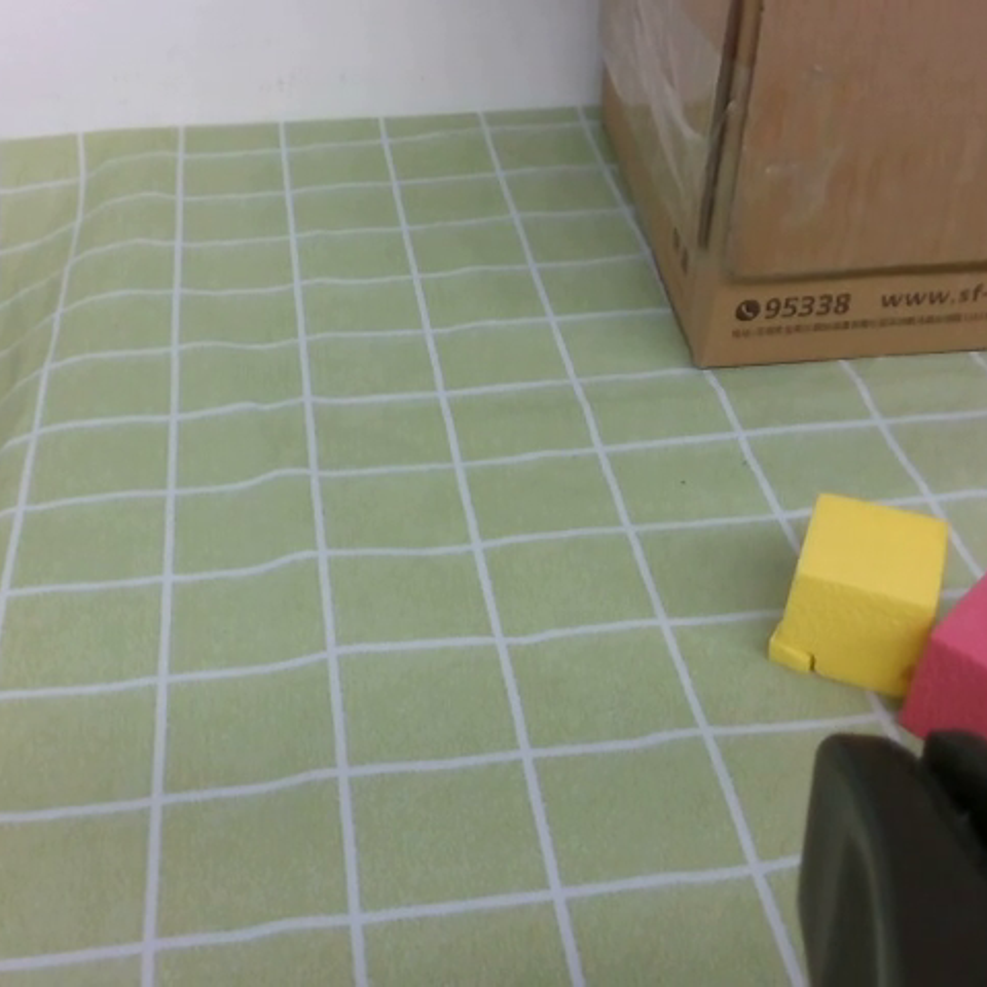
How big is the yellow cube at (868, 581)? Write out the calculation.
Real size ≈ 5.1 cm
Edges: (837, 678), (892, 508)
Size in the image = √((892 - 837)² + (678 - 508)²) = 179 px
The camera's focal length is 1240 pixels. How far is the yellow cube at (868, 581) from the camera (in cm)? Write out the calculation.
Depth = focal length · real size / size in the image = 1240 · 5.1 / 179 = 35.3 cm
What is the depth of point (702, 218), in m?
0.443
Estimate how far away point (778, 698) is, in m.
0.354
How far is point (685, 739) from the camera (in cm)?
34.4
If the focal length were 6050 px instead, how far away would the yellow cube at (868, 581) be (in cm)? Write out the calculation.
Depth = focal length · real size / size in the image = 6050 · 5.1 / 179 = 172.4 cm
